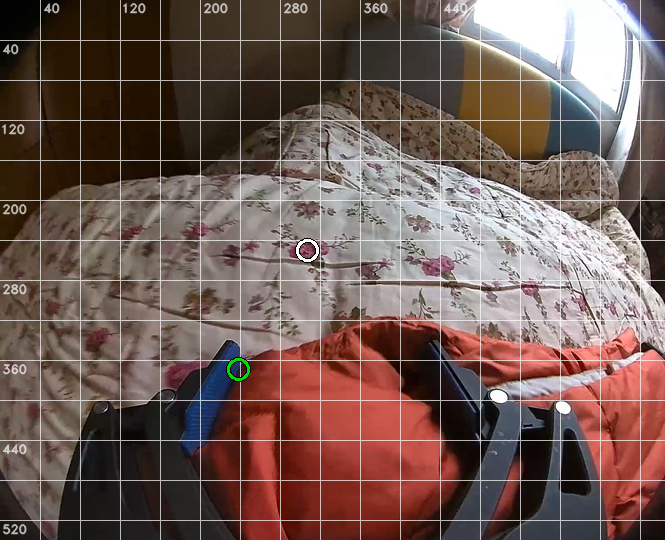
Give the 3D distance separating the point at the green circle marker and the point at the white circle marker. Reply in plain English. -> My estimate is 10.6 centimeters.
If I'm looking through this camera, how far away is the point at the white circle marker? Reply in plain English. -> Looks like 18.7 centimeters.
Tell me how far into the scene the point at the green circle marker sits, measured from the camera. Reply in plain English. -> Close to 10.3 centimeters.
